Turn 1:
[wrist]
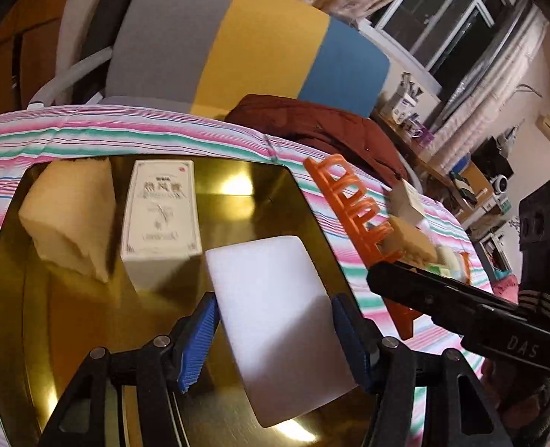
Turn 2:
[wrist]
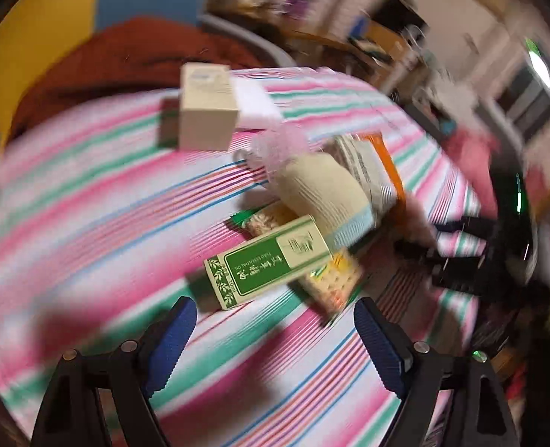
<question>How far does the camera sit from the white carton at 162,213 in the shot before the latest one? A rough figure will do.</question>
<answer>14cm.</answer>
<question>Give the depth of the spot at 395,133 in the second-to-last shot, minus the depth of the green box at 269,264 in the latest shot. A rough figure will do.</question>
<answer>88cm.</answer>
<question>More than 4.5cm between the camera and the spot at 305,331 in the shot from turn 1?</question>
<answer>Yep.</answer>
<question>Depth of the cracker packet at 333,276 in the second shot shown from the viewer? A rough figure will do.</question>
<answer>16cm.</answer>
